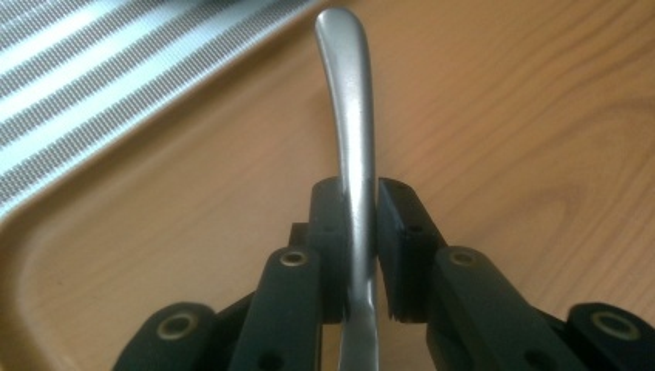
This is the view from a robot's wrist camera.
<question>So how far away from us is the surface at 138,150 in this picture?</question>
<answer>Roughly 14.0 cm.</answer>
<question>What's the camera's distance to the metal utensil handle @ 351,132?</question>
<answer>Roughly 9.5 cm.</answer>
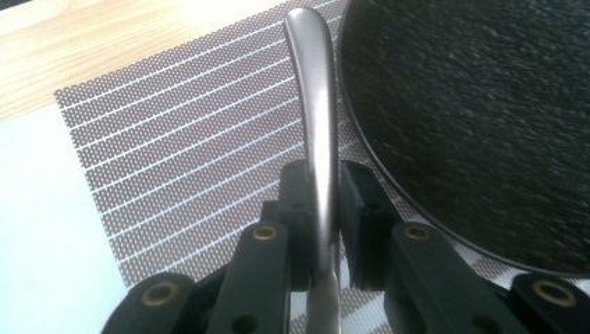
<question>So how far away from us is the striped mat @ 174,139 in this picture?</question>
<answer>Roughly 15.8 cm.</answer>
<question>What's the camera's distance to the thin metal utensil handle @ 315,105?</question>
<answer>Roughly 9.4 cm.</answer>
